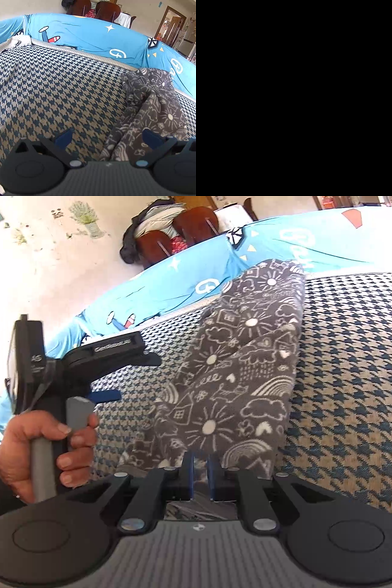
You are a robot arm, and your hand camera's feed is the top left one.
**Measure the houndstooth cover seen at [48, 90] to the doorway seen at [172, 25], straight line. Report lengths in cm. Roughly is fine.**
Approximately 530 cm

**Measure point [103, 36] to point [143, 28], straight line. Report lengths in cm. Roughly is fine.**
Approximately 392 cm

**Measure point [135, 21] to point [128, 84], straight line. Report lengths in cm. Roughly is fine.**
Approximately 411 cm

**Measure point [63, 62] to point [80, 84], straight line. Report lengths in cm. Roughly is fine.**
Approximately 14 cm

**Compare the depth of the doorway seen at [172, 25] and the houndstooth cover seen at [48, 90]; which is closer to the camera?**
The houndstooth cover

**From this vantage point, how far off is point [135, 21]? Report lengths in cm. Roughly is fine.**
Approximately 317 cm

